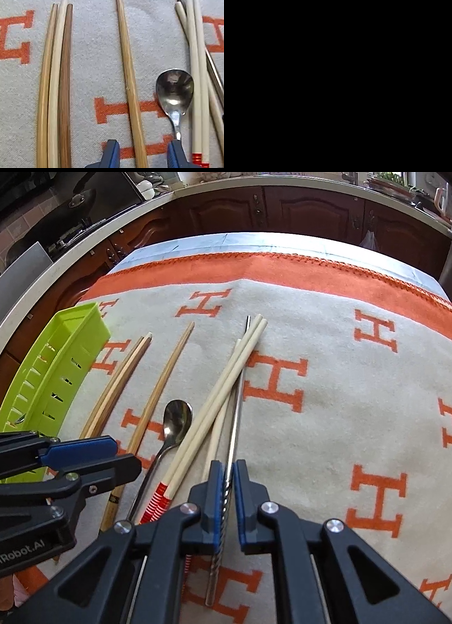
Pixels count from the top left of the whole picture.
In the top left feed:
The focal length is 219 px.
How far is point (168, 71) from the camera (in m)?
0.14
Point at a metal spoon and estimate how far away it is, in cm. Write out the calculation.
Location: (174, 88)
Opposite edges: (158, 102), (190, 105)
Apparent size = sqrt((190 - 158)**2 + (105 - 102)**2) = 32 px
True size ~ 2.1 cm
Distance = focal length * true size / apparent size = 219 * 2.1 / 32 = 14.4 cm
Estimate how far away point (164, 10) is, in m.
0.17
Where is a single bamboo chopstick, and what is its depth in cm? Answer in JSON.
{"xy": [128, 72], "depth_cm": 14.4}
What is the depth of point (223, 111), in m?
0.16
